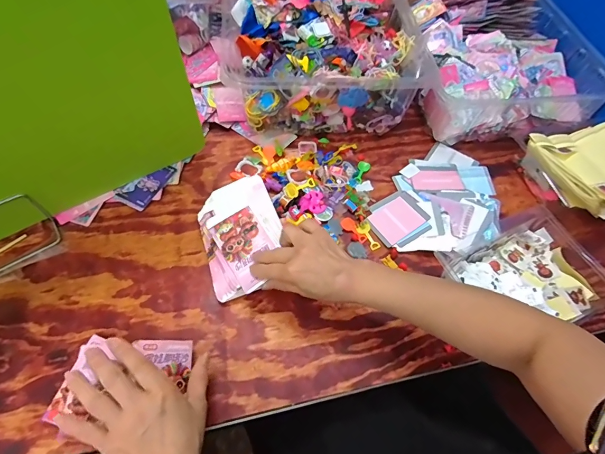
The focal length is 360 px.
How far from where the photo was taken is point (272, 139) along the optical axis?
2.123ft

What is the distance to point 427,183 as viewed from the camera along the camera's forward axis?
62.0 cm

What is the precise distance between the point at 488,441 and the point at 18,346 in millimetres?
607

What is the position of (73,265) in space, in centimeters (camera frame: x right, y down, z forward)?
(-33.1, 5.4, 54.2)

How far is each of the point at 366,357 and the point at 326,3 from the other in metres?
0.592

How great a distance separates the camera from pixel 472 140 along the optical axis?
0.667 metres

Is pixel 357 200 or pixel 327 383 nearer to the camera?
pixel 327 383

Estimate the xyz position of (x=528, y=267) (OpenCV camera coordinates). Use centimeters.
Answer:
(33.3, 5.8, 53.2)

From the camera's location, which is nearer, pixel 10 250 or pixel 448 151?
pixel 10 250

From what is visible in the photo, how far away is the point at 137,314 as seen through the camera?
507mm

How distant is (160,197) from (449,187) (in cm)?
48.3

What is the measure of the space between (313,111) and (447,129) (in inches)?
9.87

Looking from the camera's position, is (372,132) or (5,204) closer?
(5,204)

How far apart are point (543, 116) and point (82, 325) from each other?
2.630 ft

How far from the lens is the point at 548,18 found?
70.6cm

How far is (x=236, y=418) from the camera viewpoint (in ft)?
1.501

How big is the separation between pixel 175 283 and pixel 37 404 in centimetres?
20.0

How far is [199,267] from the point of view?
543 mm

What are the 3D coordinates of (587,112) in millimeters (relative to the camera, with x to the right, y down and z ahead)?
(559, -223, 681)

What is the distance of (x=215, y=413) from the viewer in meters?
0.457

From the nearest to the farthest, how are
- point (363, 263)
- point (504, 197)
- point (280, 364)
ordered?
1. point (363, 263)
2. point (280, 364)
3. point (504, 197)

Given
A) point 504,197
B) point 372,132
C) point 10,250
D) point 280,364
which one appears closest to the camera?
point 280,364

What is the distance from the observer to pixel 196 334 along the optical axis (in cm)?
49.7
